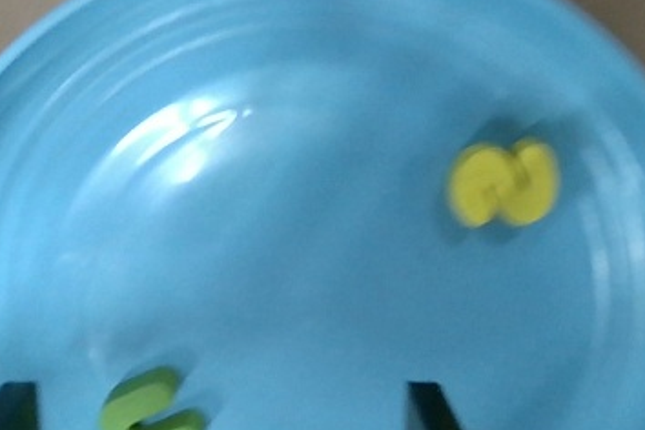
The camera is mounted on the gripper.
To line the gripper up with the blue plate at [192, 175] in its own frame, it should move 9 millimeters left and 51 millimeters up.
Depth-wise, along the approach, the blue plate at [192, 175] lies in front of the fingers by 18 millimeters.
